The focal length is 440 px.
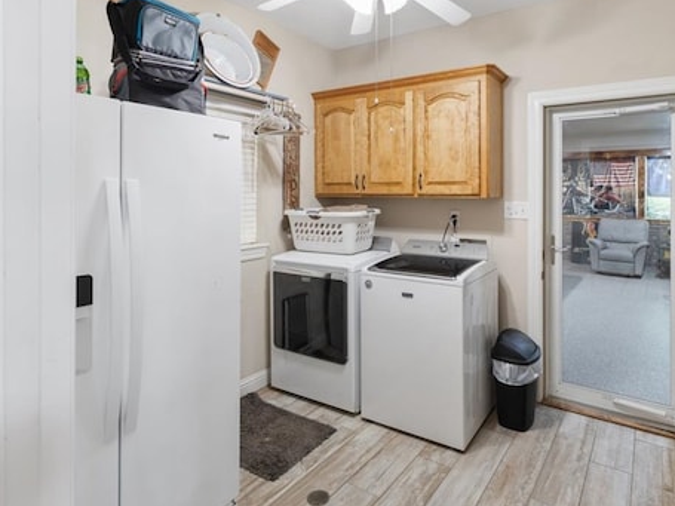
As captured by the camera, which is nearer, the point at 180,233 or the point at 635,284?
the point at 180,233

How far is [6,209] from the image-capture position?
0.50 metres

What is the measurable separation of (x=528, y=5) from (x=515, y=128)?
766 mm

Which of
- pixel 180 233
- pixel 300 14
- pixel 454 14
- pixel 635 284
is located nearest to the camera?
pixel 180 233

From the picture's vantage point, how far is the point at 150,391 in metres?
1.60

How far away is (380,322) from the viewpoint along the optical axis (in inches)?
103

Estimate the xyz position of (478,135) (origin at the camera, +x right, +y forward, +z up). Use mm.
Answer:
(884, 2673, 729)

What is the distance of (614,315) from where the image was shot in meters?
2.76

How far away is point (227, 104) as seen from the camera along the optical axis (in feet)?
8.86

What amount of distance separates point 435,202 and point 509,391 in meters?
1.41

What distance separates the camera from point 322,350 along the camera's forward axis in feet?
9.42

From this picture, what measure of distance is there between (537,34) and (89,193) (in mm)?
2694

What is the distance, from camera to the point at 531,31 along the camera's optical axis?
273cm

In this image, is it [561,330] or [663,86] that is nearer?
[663,86]

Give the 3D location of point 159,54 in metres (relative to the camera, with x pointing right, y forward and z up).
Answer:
(-0.63, 1.64, 0.71)

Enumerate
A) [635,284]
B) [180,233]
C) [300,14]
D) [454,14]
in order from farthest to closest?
[300,14], [635,284], [454,14], [180,233]

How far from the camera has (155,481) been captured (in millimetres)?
1627

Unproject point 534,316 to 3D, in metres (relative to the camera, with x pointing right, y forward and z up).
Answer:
(1.30, 2.77, -0.42)

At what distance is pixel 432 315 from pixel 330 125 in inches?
68.4

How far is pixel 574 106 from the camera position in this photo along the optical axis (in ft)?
8.68

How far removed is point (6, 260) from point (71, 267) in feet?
0.25

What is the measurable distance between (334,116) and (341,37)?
644 millimetres

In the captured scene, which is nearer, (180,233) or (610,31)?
(180,233)
